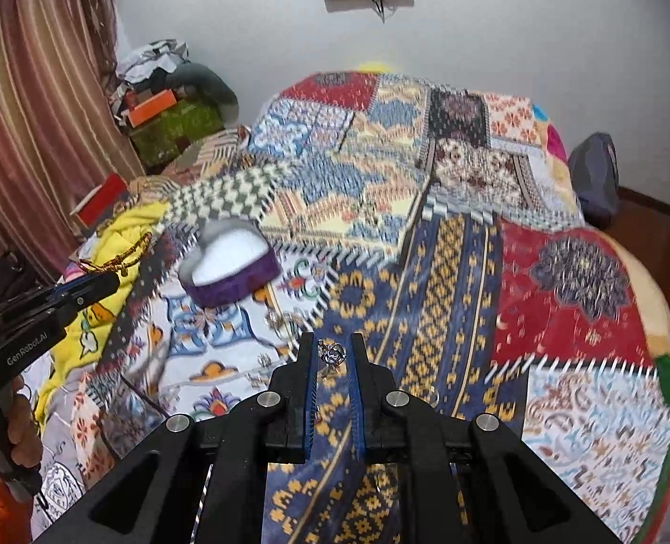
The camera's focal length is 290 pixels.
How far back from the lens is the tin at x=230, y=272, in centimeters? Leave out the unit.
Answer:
27.2
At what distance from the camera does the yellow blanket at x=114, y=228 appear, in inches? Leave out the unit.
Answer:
19.3
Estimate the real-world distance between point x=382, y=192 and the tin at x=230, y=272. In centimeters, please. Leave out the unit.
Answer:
18.6
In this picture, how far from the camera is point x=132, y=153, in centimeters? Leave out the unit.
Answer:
142.4
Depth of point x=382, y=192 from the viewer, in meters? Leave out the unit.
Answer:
0.319
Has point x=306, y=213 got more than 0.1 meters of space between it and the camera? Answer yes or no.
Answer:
Yes
